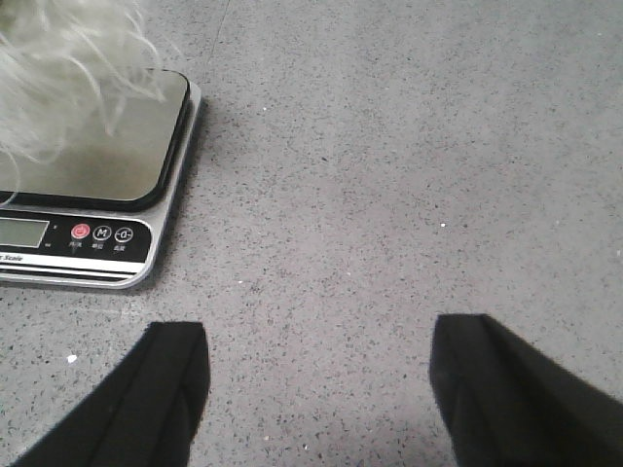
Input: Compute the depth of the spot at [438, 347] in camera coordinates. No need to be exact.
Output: Depth: 10 cm.
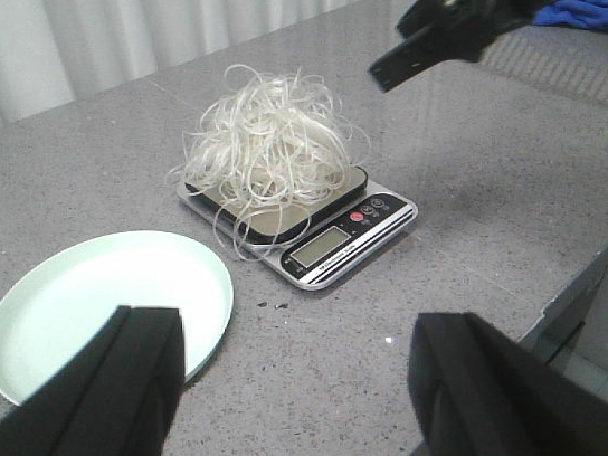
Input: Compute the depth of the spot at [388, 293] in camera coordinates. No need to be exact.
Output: Depth: 45 cm.
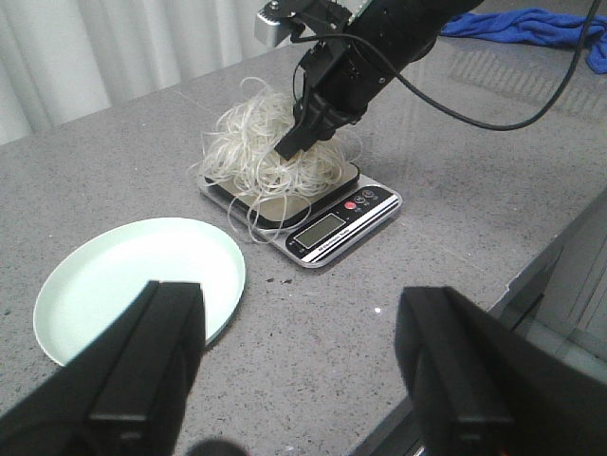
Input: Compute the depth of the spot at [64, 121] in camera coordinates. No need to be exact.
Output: Depth: 74 cm.
